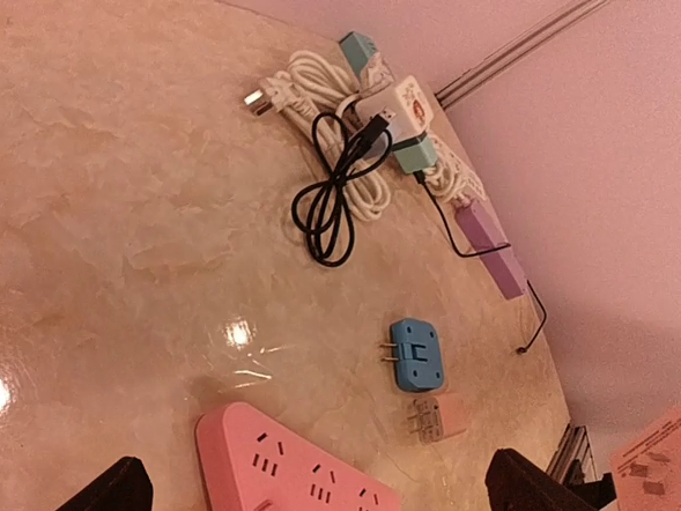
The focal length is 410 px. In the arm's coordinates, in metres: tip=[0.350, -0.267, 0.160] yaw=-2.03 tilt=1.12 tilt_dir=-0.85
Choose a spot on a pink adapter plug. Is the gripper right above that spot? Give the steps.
Pink adapter plug: at (283, 497)
Where the gripper would land: (150, 478)
Error right in the picture ≈ 0.063 m
Error up in the picture ≈ -0.006 m
Picture right, in the arm's axes = (cos(yaw), sin(yaw)) = (cos(-2.03), sin(-2.03)) = (-0.443, -0.896)
Picture up, in the arm's axes = (-sin(yaw), cos(yaw)) = (0.896, -0.443)
Move = error right · picture right + error up · picture up = 0.063 · (-0.443, -0.896) + (-0.006) · (0.896, -0.443) = (-0.033, -0.054) m
Goal = tip + move = (0.350, -0.267) + (-0.033, -0.054) = (0.317, -0.321) m
Length of the move = √((-0.033)² + (-0.054)²) = 0.063 m
Lined up (within 0.02 m)? 0.063 ≥ 0.02, so no
